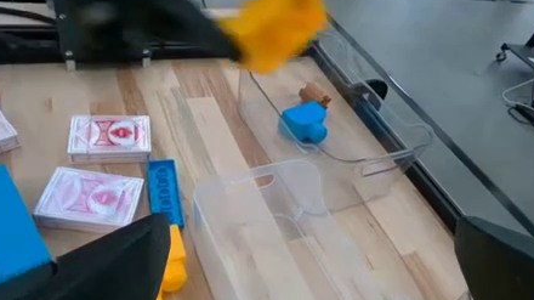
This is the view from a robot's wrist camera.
<question>Confirm or deny: the red-and-white card pack at (x=87, y=203) is wider than 140 mm.</question>
<answer>no</answer>
<question>What is the true 3D distance from the small blue toy at (x=1, y=247) to the red-and-white card pack at (x=87, y=203) (millimetres)?</question>
<answer>85 mm</answer>
<question>Of the two, the red-and-white card pack at (x=87, y=203) and the small blue toy at (x=1, y=247), which is closest to the camera?</question>
<answer>the small blue toy</answer>
